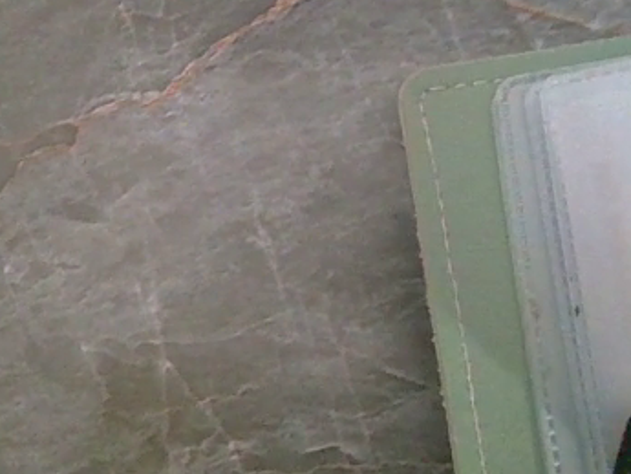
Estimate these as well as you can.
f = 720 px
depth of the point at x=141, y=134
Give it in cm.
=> 12.2
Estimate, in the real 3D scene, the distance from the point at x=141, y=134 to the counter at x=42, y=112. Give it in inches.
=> 0.8
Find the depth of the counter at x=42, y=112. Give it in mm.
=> 125
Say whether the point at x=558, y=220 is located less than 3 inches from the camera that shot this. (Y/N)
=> N.
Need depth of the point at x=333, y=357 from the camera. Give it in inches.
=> 4.5
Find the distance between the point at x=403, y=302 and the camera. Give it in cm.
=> 11.4
